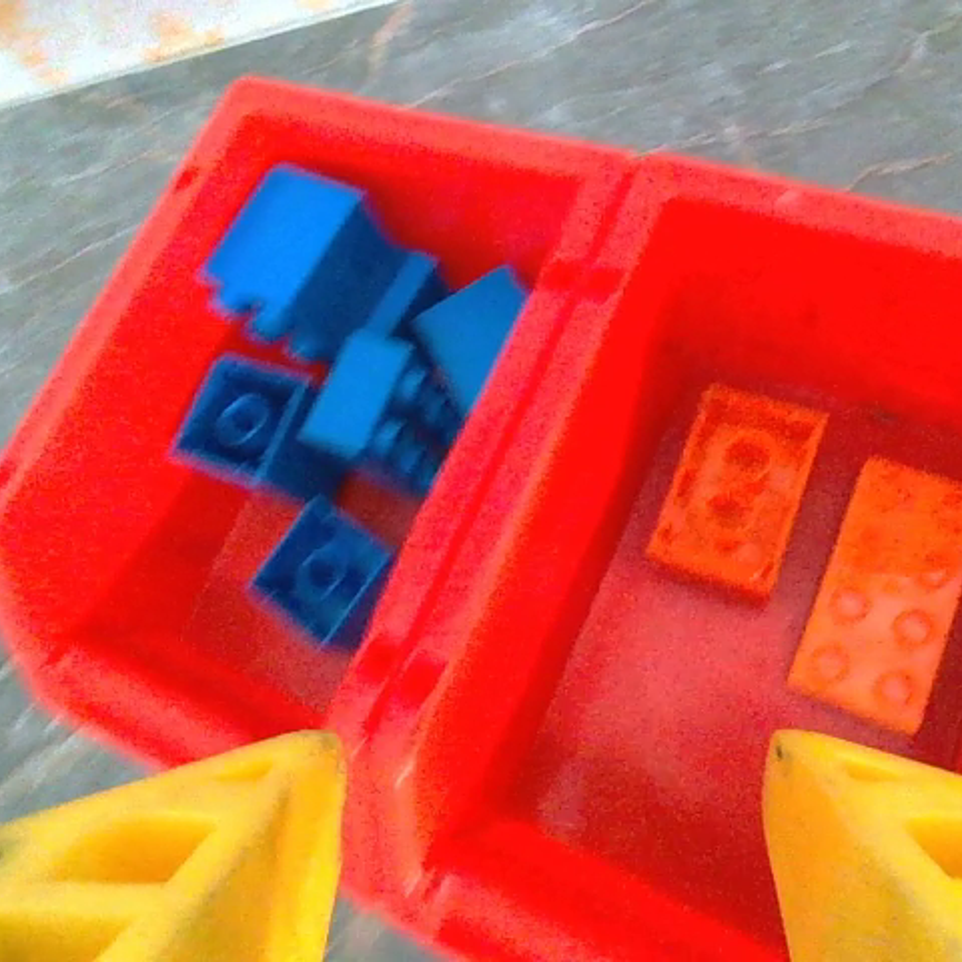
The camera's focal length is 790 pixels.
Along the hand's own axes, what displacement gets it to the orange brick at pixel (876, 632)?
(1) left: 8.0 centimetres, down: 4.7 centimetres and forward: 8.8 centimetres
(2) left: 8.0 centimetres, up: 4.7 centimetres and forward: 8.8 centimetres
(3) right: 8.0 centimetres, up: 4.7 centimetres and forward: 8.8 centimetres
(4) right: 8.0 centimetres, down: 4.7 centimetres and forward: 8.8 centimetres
(4) right: 8.0 centimetres, down: 4.7 centimetres and forward: 8.8 centimetres
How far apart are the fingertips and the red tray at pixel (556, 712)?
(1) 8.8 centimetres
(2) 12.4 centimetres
(2) 12.4 centimetres
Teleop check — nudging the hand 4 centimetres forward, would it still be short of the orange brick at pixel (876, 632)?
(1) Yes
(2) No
(1) Yes
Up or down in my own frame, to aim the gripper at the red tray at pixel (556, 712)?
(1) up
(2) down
(2) down
